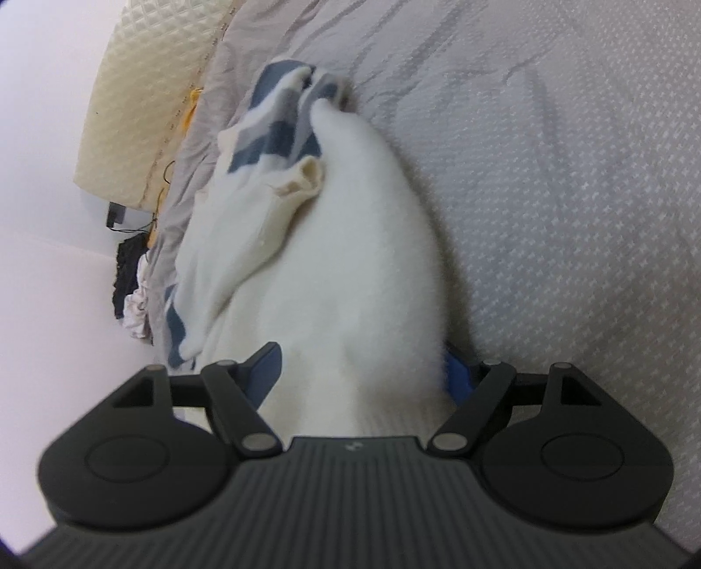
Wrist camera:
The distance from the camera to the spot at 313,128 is 26.9 centimeters.
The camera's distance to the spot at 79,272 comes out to 118.8 centimeters.
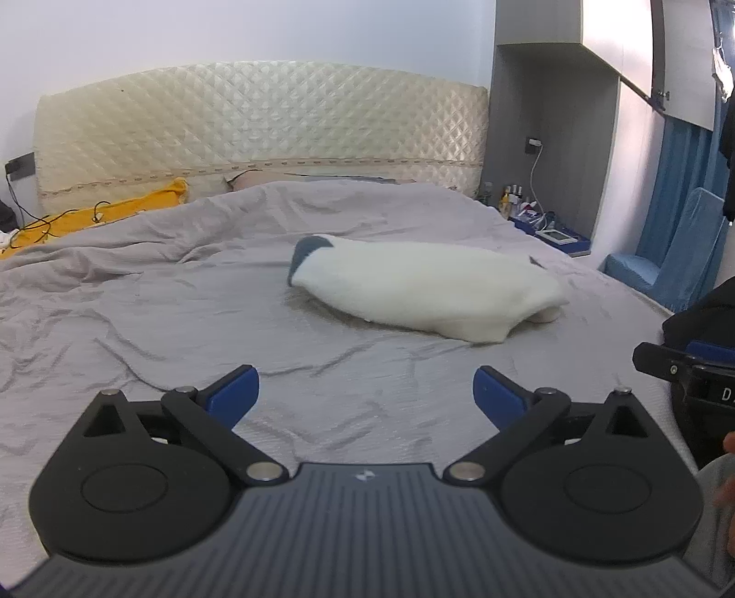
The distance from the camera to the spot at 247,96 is 98.3 centimeters.
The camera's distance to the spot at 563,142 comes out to 139.0 centimeters.
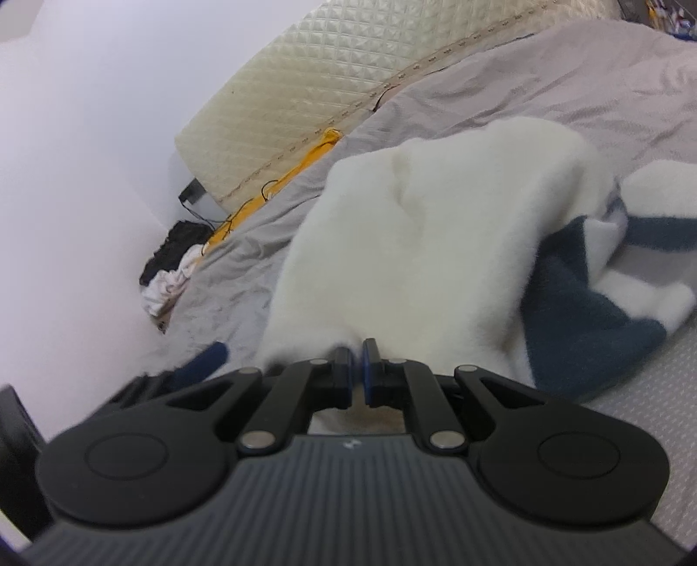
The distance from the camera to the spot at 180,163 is 126.2 centimeters.
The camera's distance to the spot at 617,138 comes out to 29.3 centimeters.
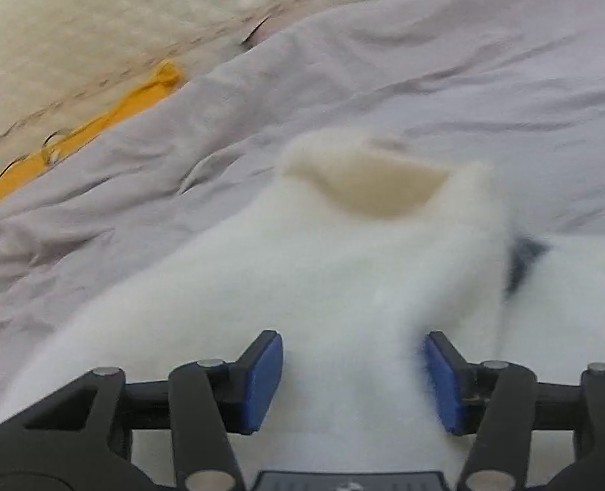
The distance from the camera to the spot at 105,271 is 53.4 centimeters.
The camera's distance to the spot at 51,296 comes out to 53.5 centimeters.
